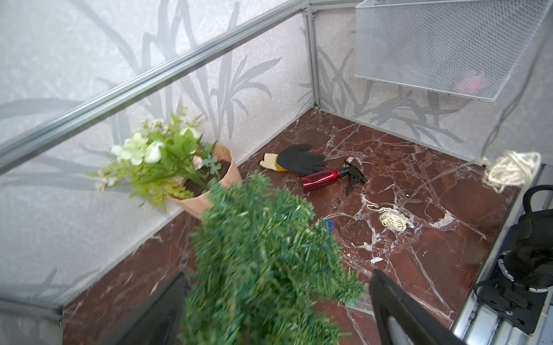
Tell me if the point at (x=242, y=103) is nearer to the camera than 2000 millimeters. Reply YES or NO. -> YES
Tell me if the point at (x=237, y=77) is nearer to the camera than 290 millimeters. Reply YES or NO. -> NO
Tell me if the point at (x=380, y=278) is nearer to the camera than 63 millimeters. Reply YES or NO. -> NO
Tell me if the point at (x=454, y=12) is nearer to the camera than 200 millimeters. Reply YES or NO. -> NO
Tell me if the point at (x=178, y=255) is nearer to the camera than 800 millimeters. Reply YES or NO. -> YES
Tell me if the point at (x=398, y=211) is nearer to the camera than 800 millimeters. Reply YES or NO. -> YES
